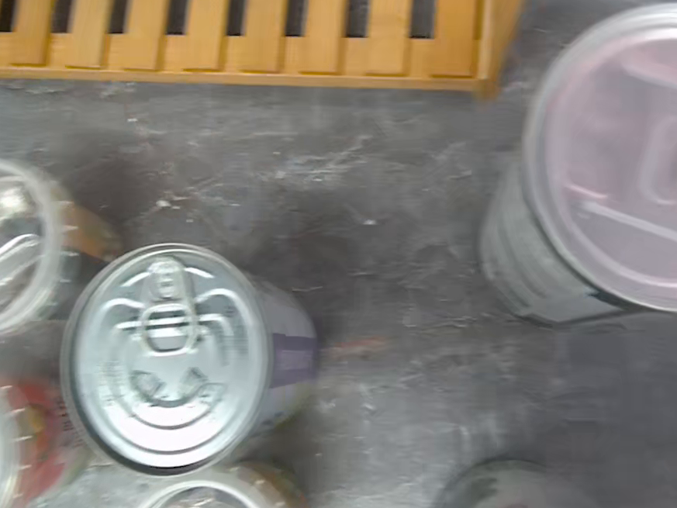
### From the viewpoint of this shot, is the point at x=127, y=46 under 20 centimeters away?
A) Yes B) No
B) No

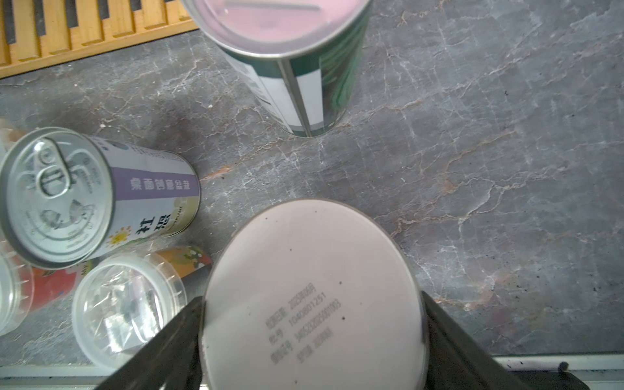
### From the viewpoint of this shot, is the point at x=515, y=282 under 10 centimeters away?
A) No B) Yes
A) No

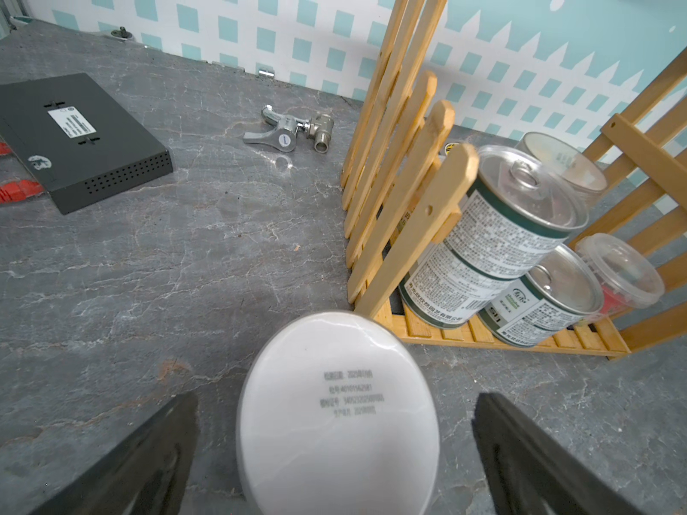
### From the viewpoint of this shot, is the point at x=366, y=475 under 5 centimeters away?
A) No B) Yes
A) No

